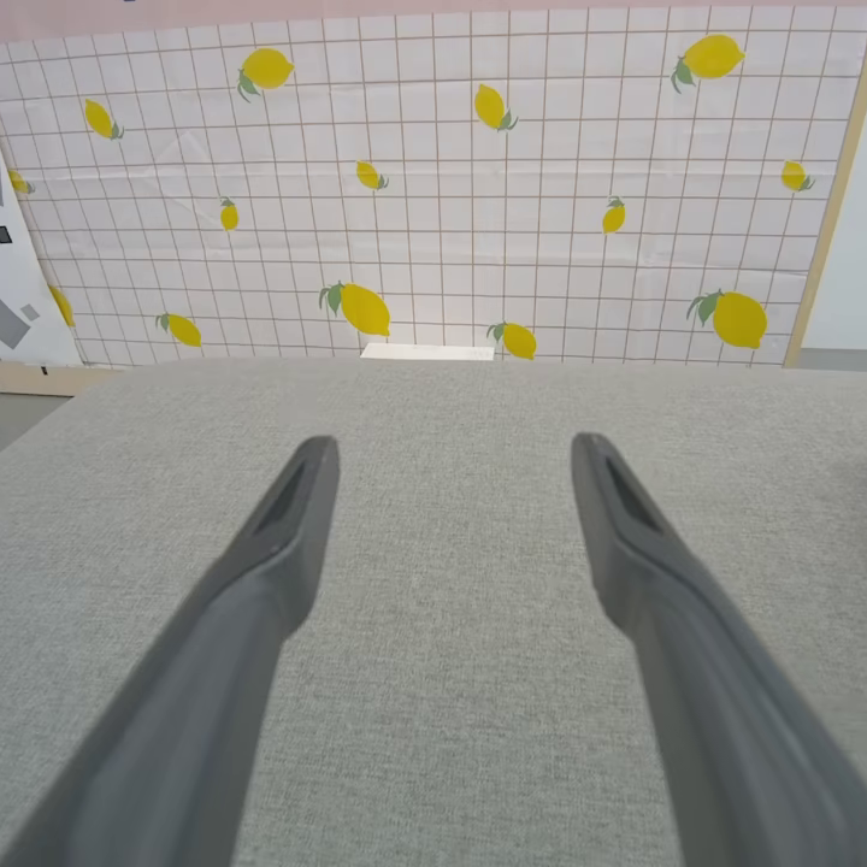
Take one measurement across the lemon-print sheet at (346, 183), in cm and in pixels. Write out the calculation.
Physical size ≈ 124.2 cm
Opposite edges: (11, 183), (832, 183)
Size in the image = 832 − 11 = 821 px
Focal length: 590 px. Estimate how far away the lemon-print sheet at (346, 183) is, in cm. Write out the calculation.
Distance = focal length × physical size / size in the image = 590 × 124.2 / 821 = 89.3 cm
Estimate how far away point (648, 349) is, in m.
0.941
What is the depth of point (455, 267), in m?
0.921
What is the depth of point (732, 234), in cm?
83.3
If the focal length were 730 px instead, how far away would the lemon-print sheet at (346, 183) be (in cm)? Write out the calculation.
Distance = focal length × physical size / size in the image = 730 × 124.2 / 821 = 110.4 cm
